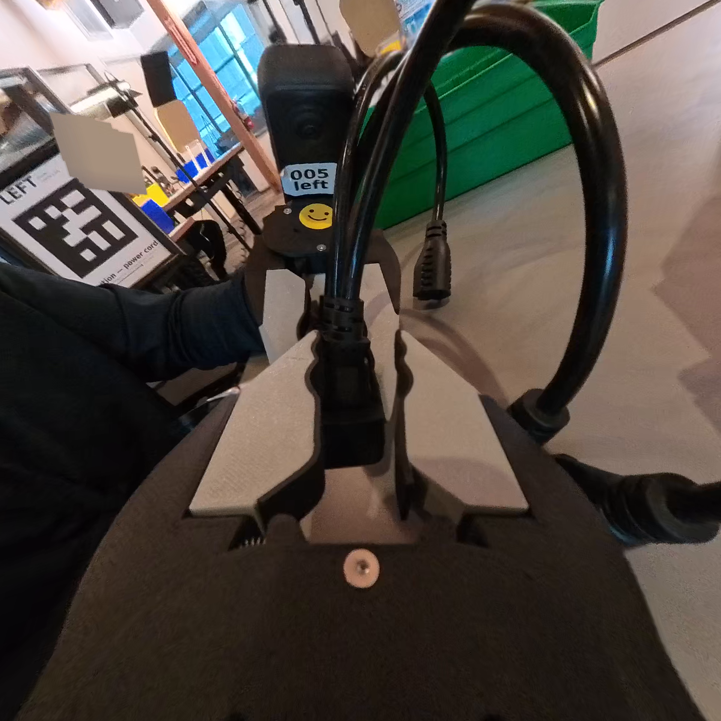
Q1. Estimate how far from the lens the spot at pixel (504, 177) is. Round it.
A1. The camera is 35 centimeters from the spot at pixel (504, 177).

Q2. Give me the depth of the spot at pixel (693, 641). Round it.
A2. Somewhere near 10 centimeters.

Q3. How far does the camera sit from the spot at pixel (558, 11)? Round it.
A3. About 31 centimeters from the camera.

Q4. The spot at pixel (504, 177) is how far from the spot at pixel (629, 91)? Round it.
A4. My estimate is 16 centimeters.

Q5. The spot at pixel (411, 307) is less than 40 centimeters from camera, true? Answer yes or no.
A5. Yes.

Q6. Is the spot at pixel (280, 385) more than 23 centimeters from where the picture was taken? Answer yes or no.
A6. No.

